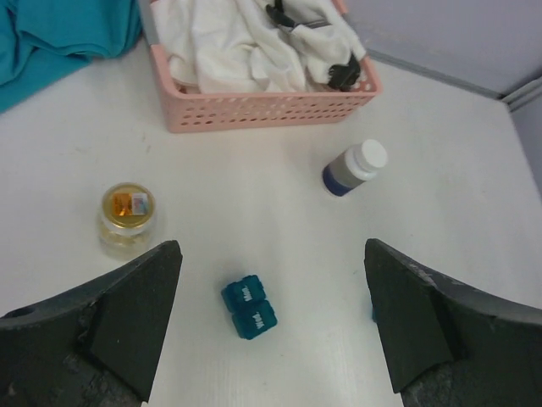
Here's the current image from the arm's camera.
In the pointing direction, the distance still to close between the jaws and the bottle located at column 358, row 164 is 20.8cm.
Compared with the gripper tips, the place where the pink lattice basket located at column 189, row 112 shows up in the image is higher.
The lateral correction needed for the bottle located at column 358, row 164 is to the right.
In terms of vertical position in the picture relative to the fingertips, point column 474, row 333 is further down.
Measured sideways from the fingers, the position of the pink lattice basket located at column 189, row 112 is 9.0cm left.
